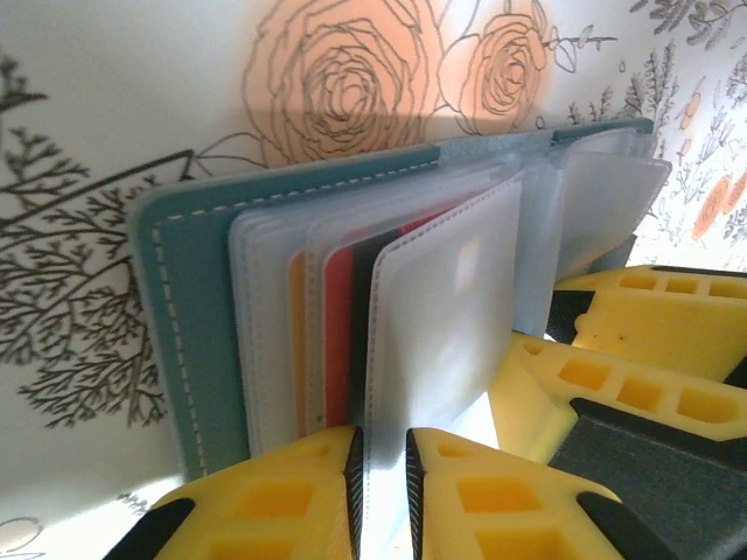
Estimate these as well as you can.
[request] Splitting the image down the middle and listing items per half, on which half's list, left or right, does the teal stitched card holder @ 193,328 appear?
[reply] left
[request] Suppose two grippers wait at opposite side edges of the image. Which one, left or right, has the shorter reach to the teal stitched card holder @ 193,328?
[reply] left
